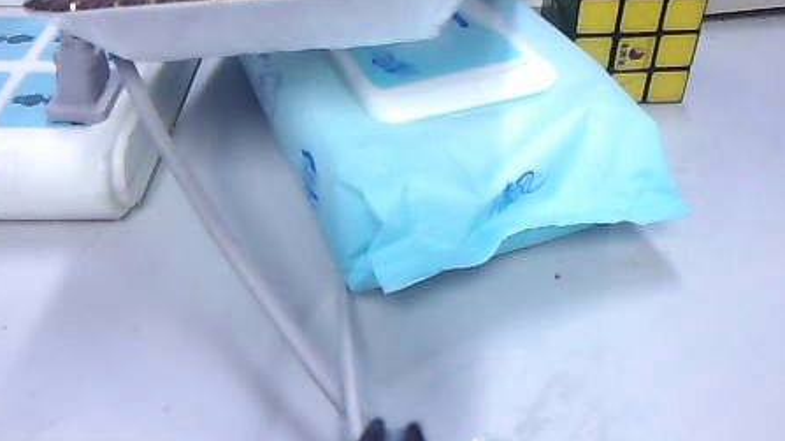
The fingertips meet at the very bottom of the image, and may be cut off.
Relative to my fingers, the power strip at pixel column 6, row 164 is on my left.
The forward offset of the power strip at pixel column 6, row 164 from the gripper's fingertips along the tool axis is 6.4 in.
The Euclidean distance from the gripper fingertips to the pale blue soft packet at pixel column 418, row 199 is 5.6 in.
